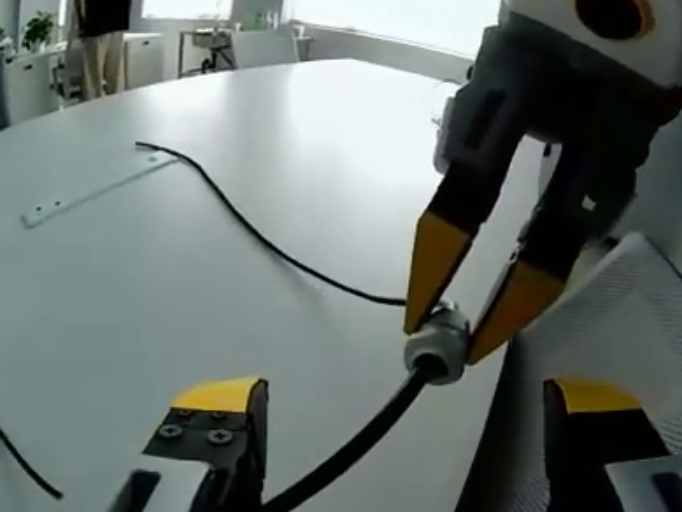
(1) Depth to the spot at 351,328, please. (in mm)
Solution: About 345 millimetres.
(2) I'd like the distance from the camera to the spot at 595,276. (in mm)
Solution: About 269 millimetres.
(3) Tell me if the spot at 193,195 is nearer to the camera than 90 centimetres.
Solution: Yep.
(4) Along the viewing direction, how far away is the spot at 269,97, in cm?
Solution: About 100.7 centimetres.
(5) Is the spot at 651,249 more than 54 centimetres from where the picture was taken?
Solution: Nope.
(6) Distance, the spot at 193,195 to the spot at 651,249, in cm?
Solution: About 55.1 centimetres.
